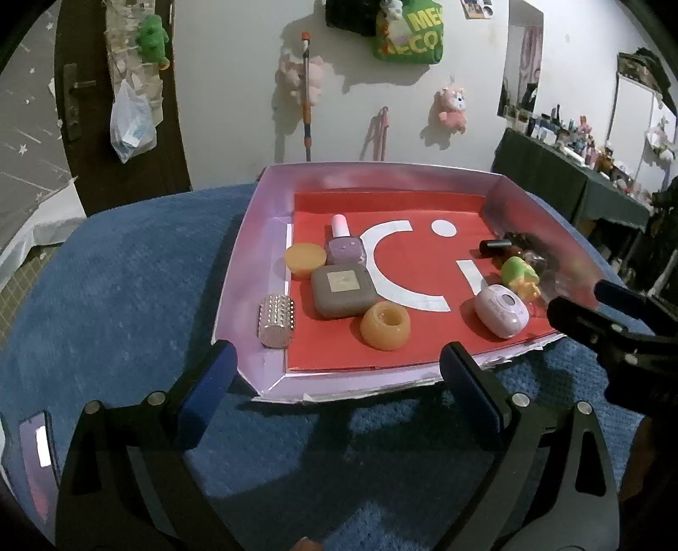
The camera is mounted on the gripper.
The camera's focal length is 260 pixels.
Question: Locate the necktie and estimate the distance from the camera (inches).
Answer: Not in this picture.

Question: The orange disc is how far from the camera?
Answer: 8.9 inches.

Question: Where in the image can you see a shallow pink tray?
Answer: x=250, y=237

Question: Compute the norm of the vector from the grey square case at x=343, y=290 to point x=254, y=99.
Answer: 49.4 inches.

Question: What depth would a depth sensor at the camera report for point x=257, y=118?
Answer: 43.2 inches.

